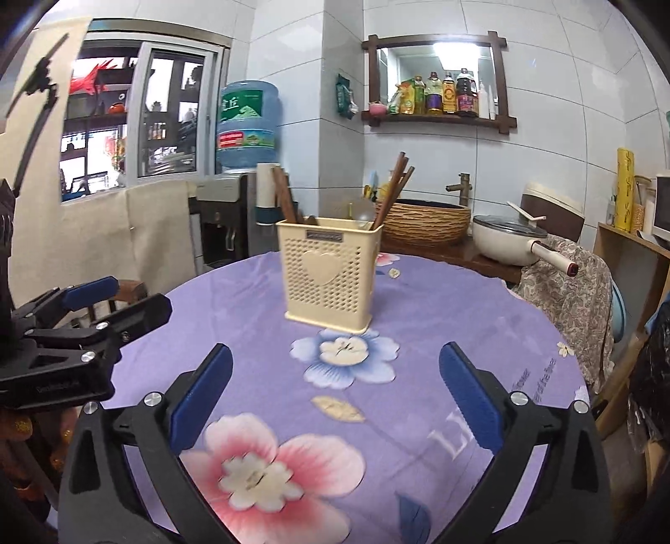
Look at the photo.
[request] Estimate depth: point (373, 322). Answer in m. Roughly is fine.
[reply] 0.40 meters
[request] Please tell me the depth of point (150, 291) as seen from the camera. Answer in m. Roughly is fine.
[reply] 0.91 meters
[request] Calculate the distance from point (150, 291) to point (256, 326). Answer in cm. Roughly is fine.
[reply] 86 centimeters
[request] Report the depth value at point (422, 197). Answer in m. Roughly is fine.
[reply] 1.19 meters
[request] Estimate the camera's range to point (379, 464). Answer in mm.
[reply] 170 millimeters
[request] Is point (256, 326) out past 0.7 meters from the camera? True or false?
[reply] false
